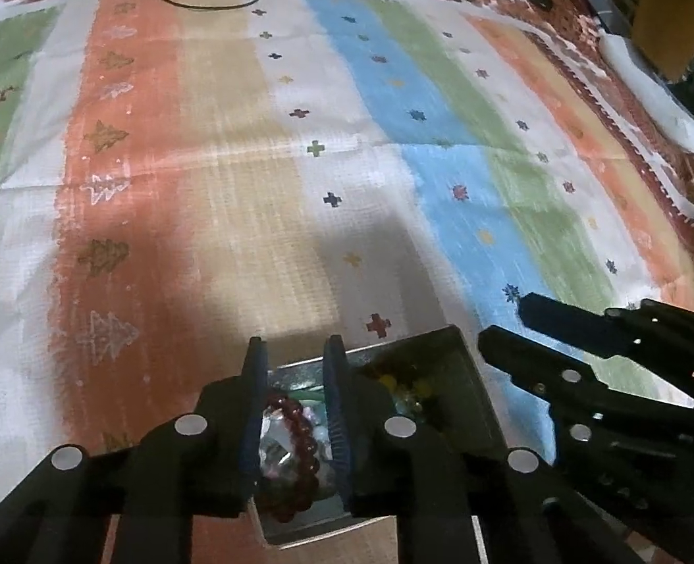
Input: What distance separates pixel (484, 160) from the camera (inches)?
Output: 17
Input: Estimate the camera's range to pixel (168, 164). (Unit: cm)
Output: 32
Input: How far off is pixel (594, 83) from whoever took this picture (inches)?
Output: 29
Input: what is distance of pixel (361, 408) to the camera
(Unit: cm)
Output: 9
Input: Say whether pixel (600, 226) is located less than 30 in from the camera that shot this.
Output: Yes.
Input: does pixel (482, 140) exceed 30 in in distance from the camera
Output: No.
